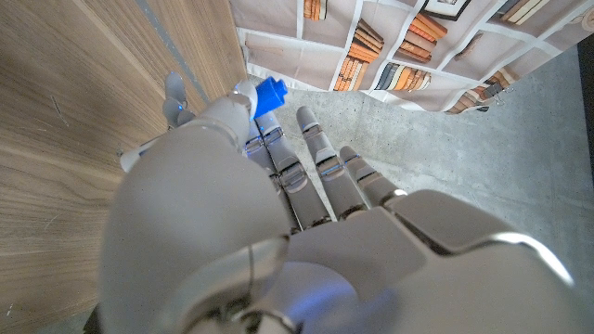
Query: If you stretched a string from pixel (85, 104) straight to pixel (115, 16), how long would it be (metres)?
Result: 0.123
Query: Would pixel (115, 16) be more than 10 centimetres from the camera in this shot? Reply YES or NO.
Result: YES
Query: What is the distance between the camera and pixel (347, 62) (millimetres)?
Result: 721
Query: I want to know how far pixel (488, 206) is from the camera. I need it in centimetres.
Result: 85.6
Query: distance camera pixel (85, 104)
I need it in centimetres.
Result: 28.4
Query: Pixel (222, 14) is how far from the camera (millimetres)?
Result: 561
